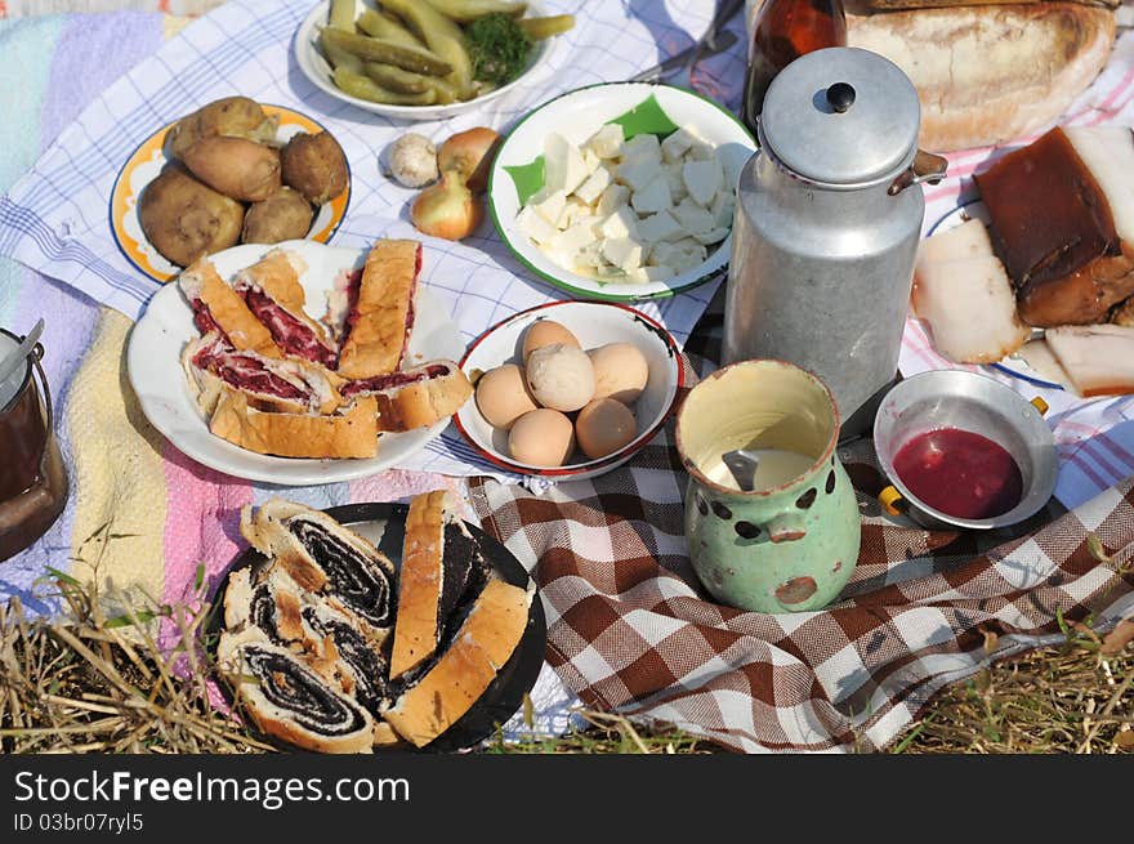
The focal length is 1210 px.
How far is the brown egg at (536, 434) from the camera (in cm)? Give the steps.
Endpoints: (507, 438), (574, 438)
Real size ≈ 10.0 cm
Size in pixels = 574 − 507 = 67 px
Distance from the camera = focal length × real size ÷ size in pixels = 1210 × 10.0 ÷ 67 = 180.6 cm
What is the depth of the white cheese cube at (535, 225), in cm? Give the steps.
Endpoints: (519, 213), (553, 239)
Real size ≈ 7.6 cm
Size in pixels = √((553 − 519)² + (239 − 213)²) = 43 px
Distance from the camera = focal length × real size ÷ size in pixels = 1210 × 7.6 ÷ 43 = 213.9 cm
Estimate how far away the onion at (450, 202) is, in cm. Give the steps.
Endpoints: (417, 230), (471, 189)
Real size ≈ 12.2 cm
Size in pixels = √((471 − 417)² + (230 − 189)²) = 68 px
Distance from the camera = focal length × real size ÷ size in pixels = 1210 × 12.2 ÷ 68 = 217.1 cm
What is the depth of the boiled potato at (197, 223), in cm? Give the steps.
Endpoints: (143, 189), (236, 243)
Real size ≈ 18.9 cm
Size in pixels = √((236 − 143)² + (243 − 189)²) = 108 px
Distance from the camera = focal length × real size ÷ size in pixels = 1210 × 18.9 ÷ 108 = 211.8 cm
